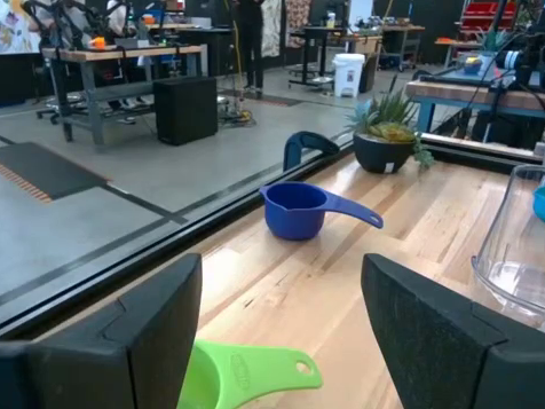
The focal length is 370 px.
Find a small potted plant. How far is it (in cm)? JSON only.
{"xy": [386, 141], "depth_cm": 59.7}
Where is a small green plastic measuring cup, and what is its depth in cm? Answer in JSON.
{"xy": [236, 374], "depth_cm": 21.3}
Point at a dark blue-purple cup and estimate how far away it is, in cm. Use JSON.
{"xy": [285, 194], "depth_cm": 46.8}
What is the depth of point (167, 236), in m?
0.408
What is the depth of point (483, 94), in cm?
149.2
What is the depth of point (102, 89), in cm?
338.7
